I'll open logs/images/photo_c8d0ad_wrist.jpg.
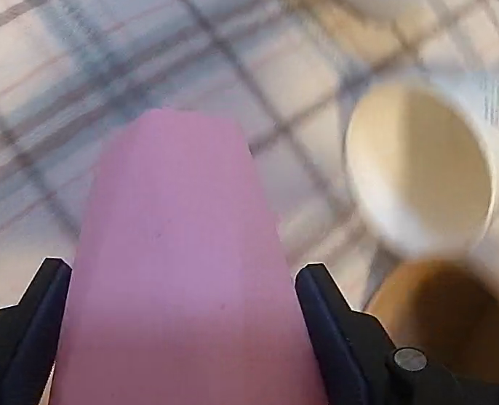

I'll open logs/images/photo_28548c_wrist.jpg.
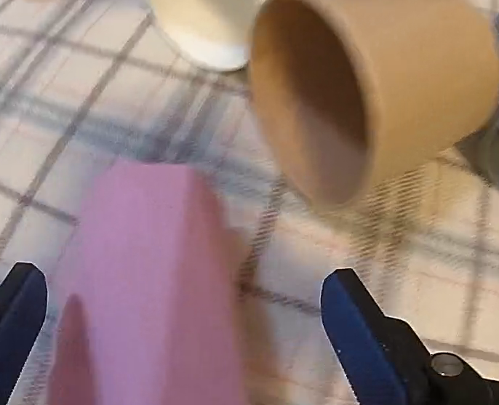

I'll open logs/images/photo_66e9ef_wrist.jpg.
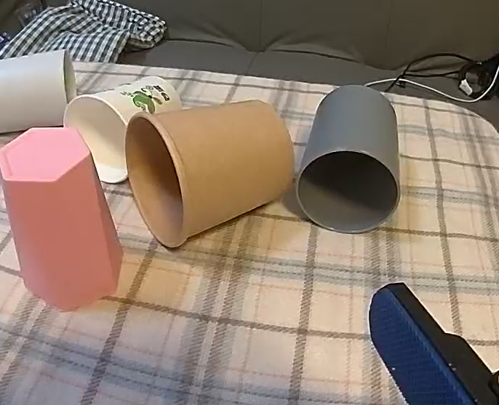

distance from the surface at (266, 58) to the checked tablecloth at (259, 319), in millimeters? 796
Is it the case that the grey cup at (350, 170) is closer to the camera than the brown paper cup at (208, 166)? no
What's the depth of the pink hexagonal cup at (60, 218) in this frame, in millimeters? 211
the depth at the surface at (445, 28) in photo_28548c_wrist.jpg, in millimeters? 152
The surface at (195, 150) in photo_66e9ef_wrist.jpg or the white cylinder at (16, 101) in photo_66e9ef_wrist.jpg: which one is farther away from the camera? white cylinder at (16, 101) in photo_66e9ef_wrist.jpg
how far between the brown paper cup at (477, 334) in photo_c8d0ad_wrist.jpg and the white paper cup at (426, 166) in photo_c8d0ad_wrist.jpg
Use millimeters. 105
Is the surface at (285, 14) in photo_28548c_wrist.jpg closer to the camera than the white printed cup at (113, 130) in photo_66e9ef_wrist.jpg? yes
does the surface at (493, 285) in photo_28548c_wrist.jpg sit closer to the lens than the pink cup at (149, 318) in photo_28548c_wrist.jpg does no
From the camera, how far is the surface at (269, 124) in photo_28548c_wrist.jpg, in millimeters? 210
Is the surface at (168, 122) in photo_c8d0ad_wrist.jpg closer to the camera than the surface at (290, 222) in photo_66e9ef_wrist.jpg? yes
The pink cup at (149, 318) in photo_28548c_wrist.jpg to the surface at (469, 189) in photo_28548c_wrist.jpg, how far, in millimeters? 170
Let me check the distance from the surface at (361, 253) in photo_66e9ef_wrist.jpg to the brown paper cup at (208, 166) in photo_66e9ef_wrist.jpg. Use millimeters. 125
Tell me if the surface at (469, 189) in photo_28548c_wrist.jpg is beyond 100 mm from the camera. yes
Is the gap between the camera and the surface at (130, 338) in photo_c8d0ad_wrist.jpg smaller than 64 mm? no
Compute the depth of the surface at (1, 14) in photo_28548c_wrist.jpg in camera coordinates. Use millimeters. 233
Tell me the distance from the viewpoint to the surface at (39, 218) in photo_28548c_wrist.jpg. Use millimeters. 184
